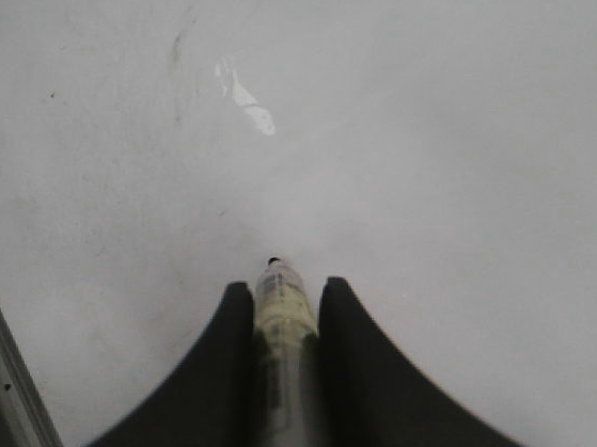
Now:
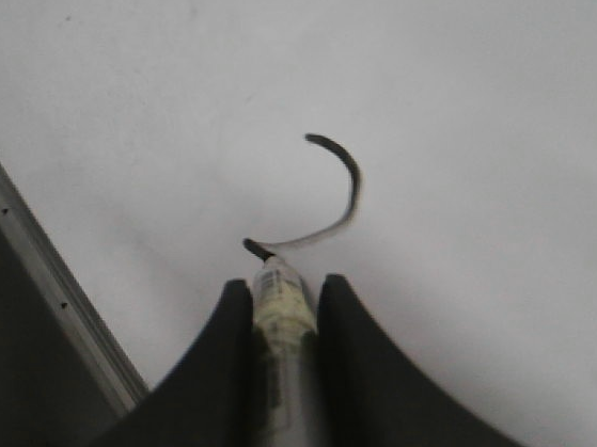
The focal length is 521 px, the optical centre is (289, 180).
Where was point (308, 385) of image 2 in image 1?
on the gripper
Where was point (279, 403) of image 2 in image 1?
on the gripper
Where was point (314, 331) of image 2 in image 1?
on the gripper
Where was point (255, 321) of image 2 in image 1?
on the gripper
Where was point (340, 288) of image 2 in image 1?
on the gripper
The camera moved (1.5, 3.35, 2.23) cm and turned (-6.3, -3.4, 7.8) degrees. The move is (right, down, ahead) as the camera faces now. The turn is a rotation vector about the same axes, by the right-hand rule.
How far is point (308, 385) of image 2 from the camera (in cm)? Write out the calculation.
Same point in image 1: it moves with the camera, so can't triangulate
Depth by eye ≈ 8.2 cm
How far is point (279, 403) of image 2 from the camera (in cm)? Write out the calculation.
Same point in image 1: it moves with the camera, so can't triangulate
Depth by eye ≈ 7.6 cm
